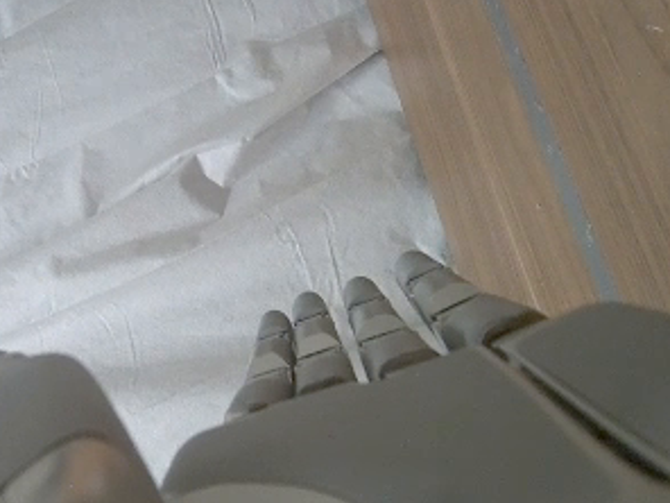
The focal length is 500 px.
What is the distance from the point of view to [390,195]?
631 millimetres

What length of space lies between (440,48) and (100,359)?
0.481 metres

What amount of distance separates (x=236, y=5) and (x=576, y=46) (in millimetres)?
478

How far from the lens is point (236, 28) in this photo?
2.144 feet

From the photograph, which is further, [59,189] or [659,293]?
[59,189]

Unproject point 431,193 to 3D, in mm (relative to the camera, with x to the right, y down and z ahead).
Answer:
(98, -60, 636)

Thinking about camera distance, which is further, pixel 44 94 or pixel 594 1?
pixel 44 94

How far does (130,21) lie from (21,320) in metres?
0.397

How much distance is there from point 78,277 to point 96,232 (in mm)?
58

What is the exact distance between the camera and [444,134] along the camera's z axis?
1.688 feet

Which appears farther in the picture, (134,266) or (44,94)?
(44,94)

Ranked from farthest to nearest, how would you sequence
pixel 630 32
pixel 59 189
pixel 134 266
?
pixel 59 189
pixel 134 266
pixel 630 32

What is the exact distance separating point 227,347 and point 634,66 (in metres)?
0.455

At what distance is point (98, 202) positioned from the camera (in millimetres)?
612

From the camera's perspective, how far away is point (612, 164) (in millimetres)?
291

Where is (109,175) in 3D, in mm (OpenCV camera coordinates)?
(-300, -96, 623)

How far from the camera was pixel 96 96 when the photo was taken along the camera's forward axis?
2.078 feet

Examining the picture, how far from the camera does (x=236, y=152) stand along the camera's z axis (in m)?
0.618

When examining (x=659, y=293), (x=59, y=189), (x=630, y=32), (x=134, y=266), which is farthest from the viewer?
(x=59, y=189)

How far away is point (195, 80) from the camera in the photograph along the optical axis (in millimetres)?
648

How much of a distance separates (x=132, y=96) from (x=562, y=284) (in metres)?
0.531

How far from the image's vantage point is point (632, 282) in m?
0.302

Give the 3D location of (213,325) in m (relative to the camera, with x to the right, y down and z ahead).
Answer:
(-0.151, 0.084, 0.606)
